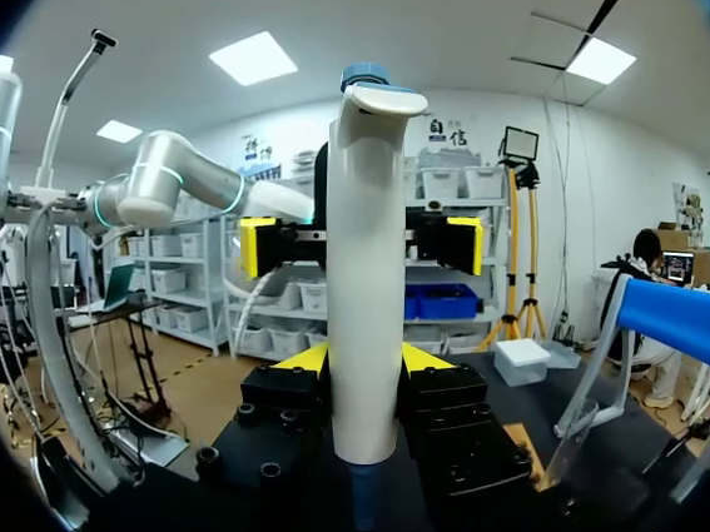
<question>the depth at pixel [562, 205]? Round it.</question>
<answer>That's 193 cm.</answer>
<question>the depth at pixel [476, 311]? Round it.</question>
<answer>That's 179 cm.</answer>
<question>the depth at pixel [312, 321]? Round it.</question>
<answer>That's 240 cm.</answer>
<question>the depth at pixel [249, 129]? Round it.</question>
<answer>That's 263 cm.</answer>
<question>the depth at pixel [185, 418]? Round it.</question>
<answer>That's 124 cm.</answer>
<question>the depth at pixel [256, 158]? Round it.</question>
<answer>That's 261 cm.</answer>
